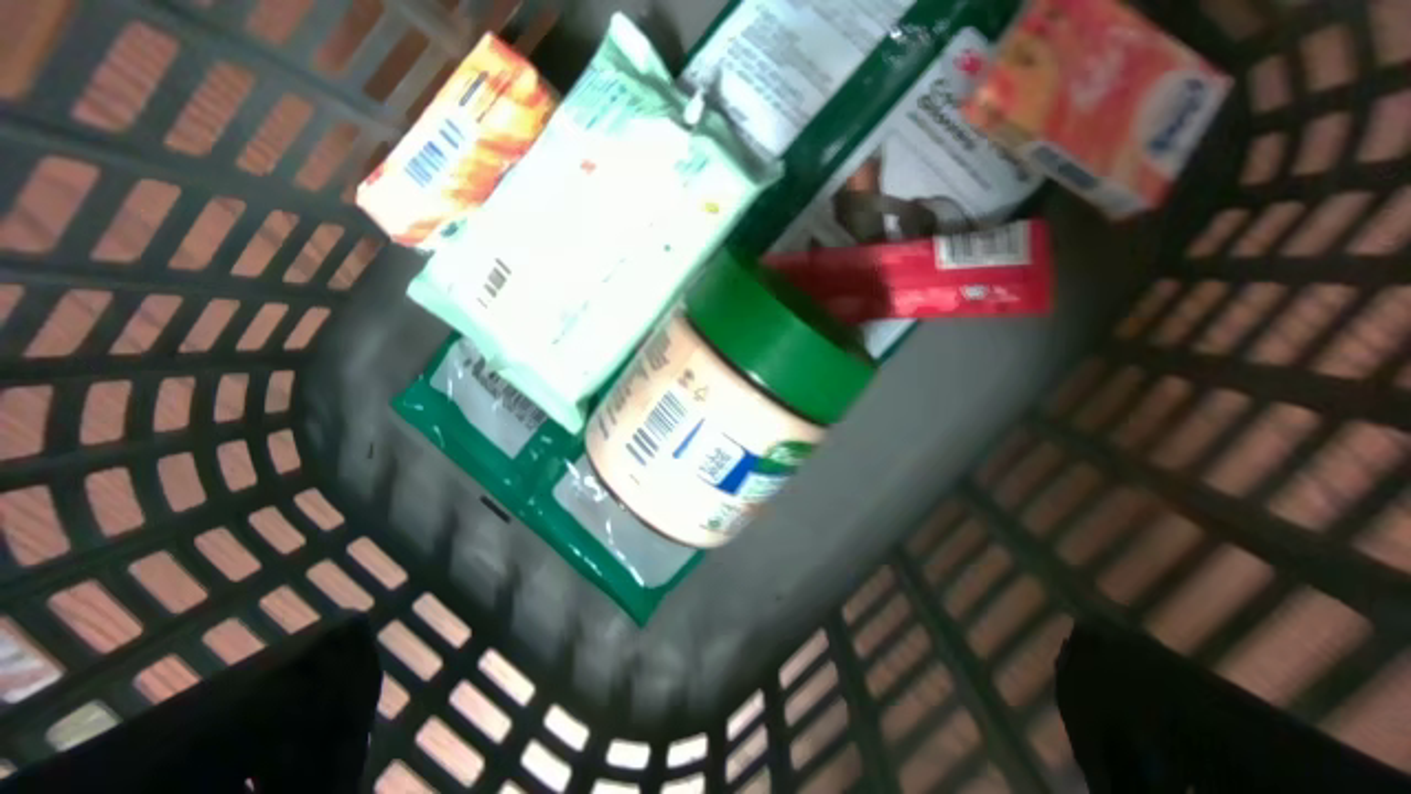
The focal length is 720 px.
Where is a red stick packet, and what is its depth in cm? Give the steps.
Pixel: (977, 274)
Edge pixels: (788, 279), (1051, 267)
Apparent span = √((1051 − 788)² + (279 − 267)²) = 263 px
Real span ≈ 9.4 cm
Distance = focal length × real span ÷ apparent span = 720 × 9.4 ÷ 263 = 25.7 cm
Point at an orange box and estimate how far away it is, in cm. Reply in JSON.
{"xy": [1099, 98], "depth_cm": 24.2}
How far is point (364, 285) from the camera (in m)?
0.289
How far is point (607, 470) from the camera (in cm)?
23.2
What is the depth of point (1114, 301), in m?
0.269
